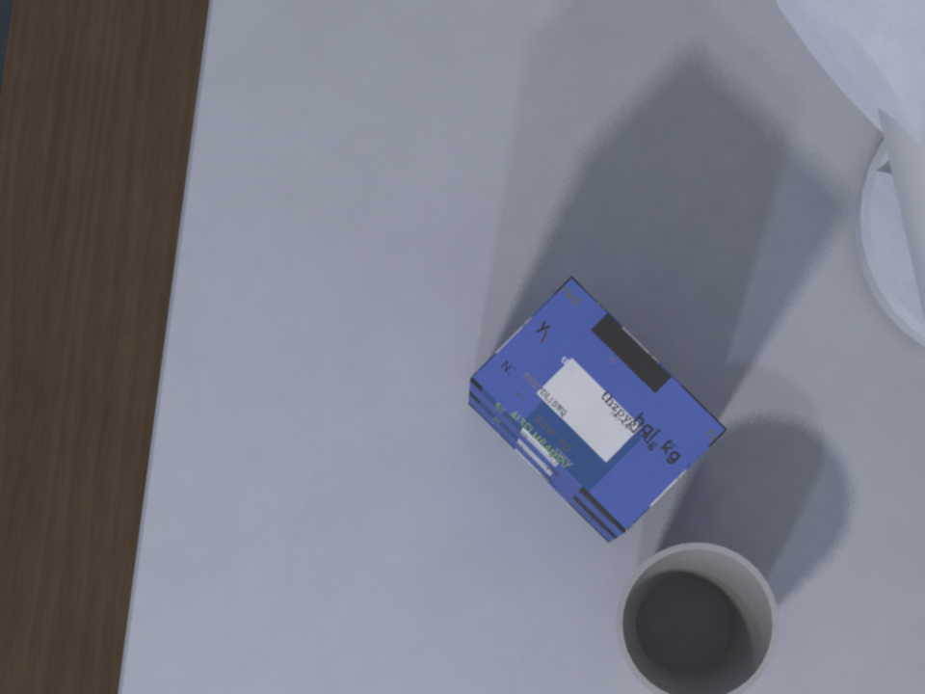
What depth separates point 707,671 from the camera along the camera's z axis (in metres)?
1.808

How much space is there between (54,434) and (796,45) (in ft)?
2.780

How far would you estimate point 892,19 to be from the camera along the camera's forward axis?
4.953 ft

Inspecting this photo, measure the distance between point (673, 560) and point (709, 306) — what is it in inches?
5.90

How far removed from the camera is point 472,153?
72.67 inches

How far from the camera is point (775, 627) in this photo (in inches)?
67.68

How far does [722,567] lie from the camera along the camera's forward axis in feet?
5.771

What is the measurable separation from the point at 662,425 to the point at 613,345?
0.134 ft

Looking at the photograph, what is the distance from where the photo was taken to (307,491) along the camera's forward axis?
183.3 centimetres

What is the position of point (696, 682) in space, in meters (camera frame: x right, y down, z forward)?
(0.109, 0.157, 1.779)

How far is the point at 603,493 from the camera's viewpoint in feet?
5.407

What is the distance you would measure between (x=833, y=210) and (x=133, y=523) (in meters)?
0.826

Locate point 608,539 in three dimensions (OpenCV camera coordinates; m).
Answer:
(0.069, 0.091, 1.805)

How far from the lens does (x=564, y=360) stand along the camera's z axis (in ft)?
5.422

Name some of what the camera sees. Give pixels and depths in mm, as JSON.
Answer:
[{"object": "cup", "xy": [697, 622], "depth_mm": 1825}]
